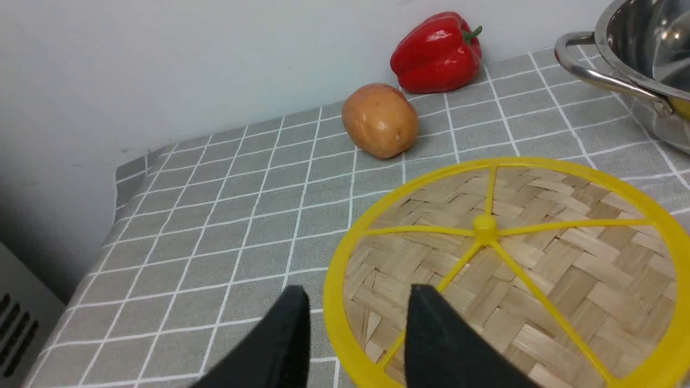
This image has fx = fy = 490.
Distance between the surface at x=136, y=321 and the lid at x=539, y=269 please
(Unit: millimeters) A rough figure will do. The distance is about 289 mm.
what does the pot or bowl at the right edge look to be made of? shiny metal, likely stainless steel
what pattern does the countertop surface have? It has a grid of grey rectangular tiles separated by pale lines.
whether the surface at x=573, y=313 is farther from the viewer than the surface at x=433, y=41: no
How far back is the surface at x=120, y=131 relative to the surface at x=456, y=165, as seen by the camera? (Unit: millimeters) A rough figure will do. Approximately 225 mm.
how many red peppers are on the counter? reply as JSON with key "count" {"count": 1}
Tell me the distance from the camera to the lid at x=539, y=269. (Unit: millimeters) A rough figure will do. 267 mm or so.
